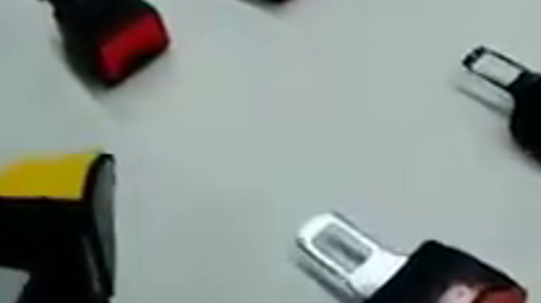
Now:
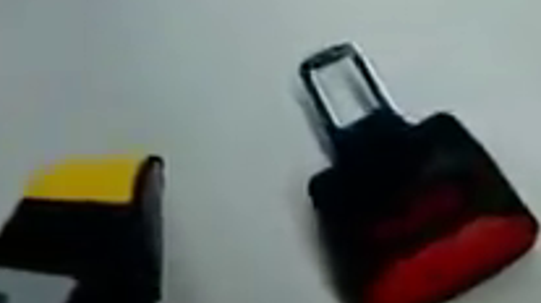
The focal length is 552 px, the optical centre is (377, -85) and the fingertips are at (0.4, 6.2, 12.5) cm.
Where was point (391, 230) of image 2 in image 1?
out of view
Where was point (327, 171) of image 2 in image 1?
out of view
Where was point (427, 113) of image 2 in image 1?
[415, 245]
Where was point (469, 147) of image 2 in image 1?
[457, 256]
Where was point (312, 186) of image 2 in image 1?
out of view
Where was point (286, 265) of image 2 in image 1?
out of view
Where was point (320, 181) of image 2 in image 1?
out of view
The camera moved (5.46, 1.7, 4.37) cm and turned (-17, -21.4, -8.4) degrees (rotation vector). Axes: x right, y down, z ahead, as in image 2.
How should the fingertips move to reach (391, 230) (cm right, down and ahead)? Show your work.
Match in image 1: out of view, so can't triangulate
Estimated depth ≈ 11.6 cm
Right of the camera ≈ 0.3 cm
Down from the camera ≈ 7.5 cm
Offset = (right, down, depth) - fingertips = (0.3, 7.5, 11.6) - (0.4, 6.2, 12.5) = (-0.1, 1.3, -0.9) cm
Is that point where the fingertips would close? maybe
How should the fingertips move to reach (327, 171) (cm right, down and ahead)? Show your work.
Match in image 1: out of view, so can't triangulate
Estimated depth ≈ 13.5 cm
Right of the camera ≈ -1.3 cm
Down from the camera ≈ 6.8 cm
Offset = (right, down, depth) - fingertips = (-1.3, 6.8, 13.5) - (0.4, 6.2, 12.5) = (-1.7, 0.6, 1.0) cm
Is that point where the fingertips would close? maybe
